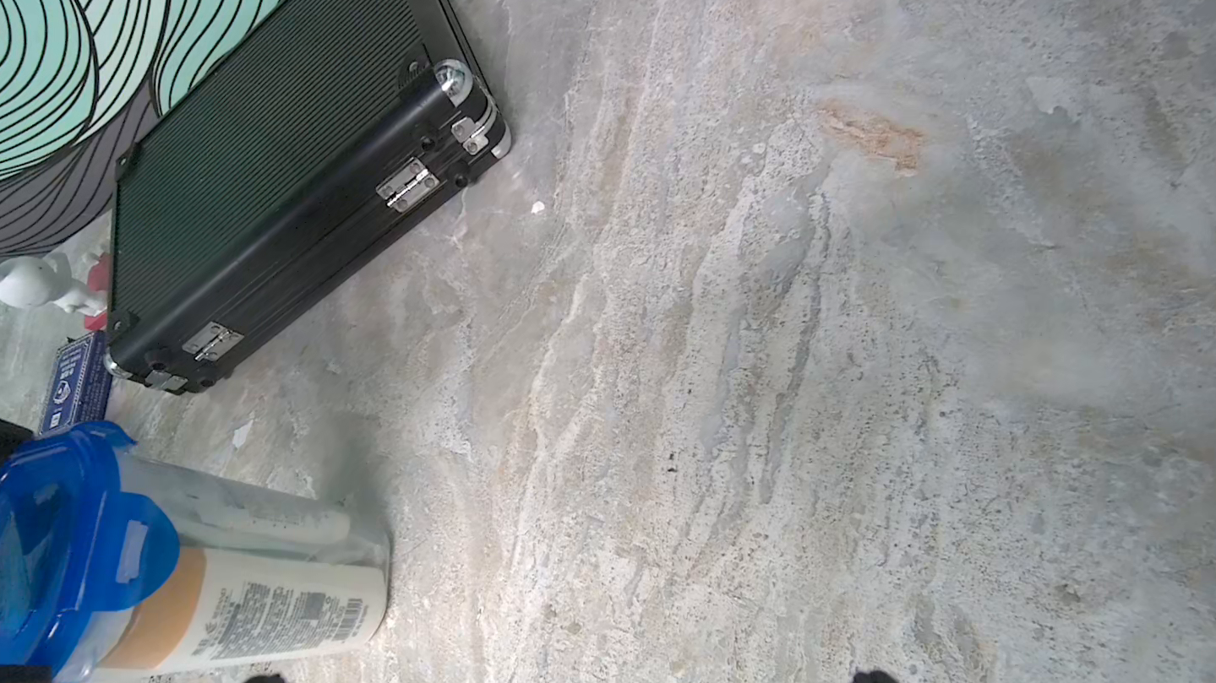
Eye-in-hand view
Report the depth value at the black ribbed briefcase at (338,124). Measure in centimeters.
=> 34.2 cm
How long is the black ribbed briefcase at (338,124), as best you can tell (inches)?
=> 11.5 in
